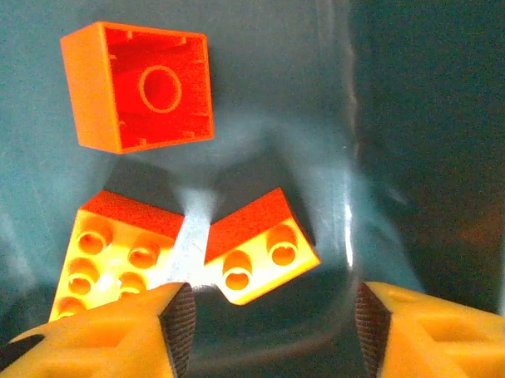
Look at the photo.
Operator: Suppose the orange brick near (122, 238) leans over sideways onto the small orange lego near (259, 249). Which side of the orange brick near (122, 238) should be propped, left or right, camera's view?
Robot: right
Operator: To push the orange brick near (122, 238) off the farther of the photo's left and right edges, which side of it do I poke, right or left?
Robot: left
